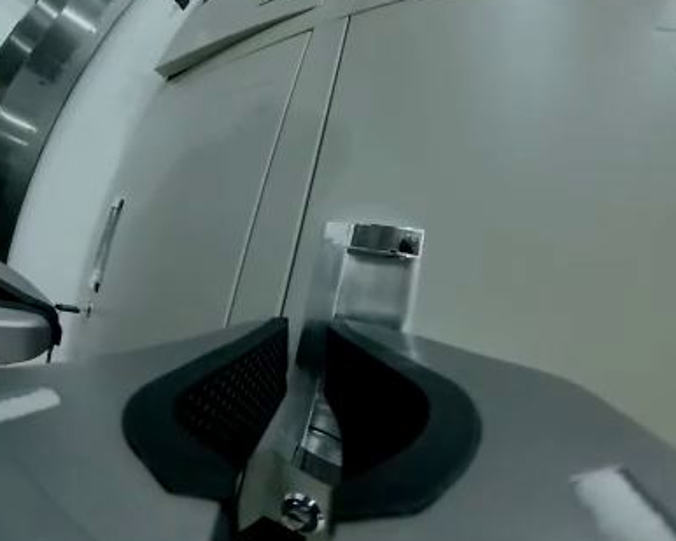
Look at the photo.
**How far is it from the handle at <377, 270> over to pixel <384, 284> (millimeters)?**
6 mm.

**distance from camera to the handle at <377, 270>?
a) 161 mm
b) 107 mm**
b

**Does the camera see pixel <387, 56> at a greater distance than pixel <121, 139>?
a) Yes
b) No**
b

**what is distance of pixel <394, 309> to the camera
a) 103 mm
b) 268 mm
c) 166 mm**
a

